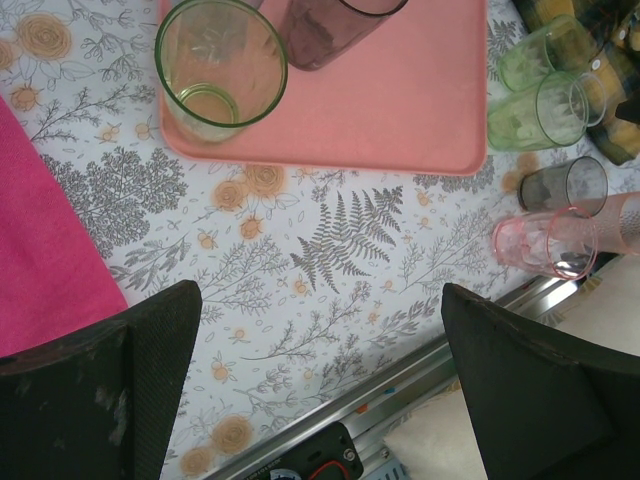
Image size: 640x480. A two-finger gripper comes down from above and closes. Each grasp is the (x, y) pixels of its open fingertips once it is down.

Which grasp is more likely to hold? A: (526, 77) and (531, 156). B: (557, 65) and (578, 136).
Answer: A

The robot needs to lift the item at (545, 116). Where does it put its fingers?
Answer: [[525, 80], [548, 152]]

